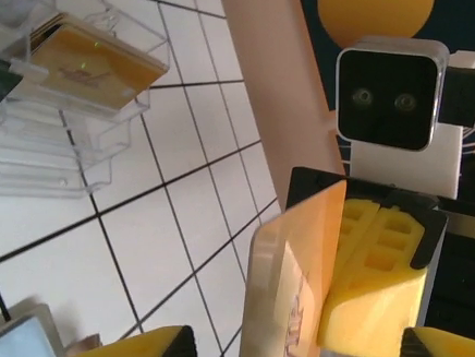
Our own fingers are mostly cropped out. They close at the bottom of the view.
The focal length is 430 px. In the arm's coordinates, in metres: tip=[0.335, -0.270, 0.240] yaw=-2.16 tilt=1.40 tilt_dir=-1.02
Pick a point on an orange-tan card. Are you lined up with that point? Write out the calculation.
Orange-tan card: at (292, 247)
Going straight down, the gripper lands at: (280, 348)
Offset right in the picture ≈ -0.015 m, after correcting for the viewing angle (in raw pixels, the point is right of the landing spot)
Offset up in the picture ≈ 0.017 m
Picture right, in the arm's axes = (cos(yaw), sin(yaw)) = (cos(-2.16), sin(-2.16)) = (-0.556, -0.831)
Picture up, in the arm's axes = (-sin(yaw), cos(yaw)) = (0.831, -0.556)
Move = offset right · picture right + offset up · picture up = -0.015 · (-0.556, -0.831) + 0.017 · (0.831, -0.556) = (0.022, 0.003) m
Target = tip + move = (0.335, -0.270) + (0.022, 0.003) = (0.357, -0.267) m
Length of the move = √(0.022² + 0.003²) = 0.022 m
Lined up (within 0.02 m)? 0.022 ≥ 0.02, so no
